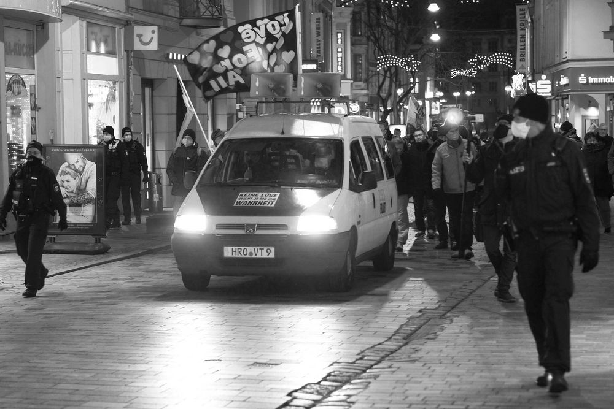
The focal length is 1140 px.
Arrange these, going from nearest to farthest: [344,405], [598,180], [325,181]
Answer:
1. [344,405]
2. [325,181]
3. [598,180]

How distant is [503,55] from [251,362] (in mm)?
70588

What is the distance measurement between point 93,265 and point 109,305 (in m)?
4.01

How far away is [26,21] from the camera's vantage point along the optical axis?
20.7 metres

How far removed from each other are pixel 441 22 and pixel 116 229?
153 feet

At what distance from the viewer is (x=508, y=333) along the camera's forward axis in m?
9.54

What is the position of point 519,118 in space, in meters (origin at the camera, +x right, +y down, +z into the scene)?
(1.37, -0.55, 7.35)

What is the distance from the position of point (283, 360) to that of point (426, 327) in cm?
205

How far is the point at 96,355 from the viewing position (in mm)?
8633

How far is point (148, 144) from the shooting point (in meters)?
27.6

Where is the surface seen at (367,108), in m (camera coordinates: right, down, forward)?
(3.54, -5.64, 66.94)

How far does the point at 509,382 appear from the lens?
24.4ft

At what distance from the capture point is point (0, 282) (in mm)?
13672

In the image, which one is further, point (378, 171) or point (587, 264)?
point (378, 171)

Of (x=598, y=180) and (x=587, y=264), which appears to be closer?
(x=587, y=264)

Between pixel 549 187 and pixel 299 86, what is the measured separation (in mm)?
12323

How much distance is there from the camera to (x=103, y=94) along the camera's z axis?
24250mm

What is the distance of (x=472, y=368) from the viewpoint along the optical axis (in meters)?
7.97

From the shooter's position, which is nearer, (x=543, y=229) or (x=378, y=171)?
(x=543, y=229)

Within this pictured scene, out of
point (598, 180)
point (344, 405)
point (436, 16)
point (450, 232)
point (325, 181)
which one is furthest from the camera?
point (436, 16)

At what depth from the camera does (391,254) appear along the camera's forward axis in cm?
1431

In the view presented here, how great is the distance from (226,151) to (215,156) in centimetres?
15

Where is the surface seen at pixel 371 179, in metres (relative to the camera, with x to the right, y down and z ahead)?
(0.71, -0.27, 12.62)
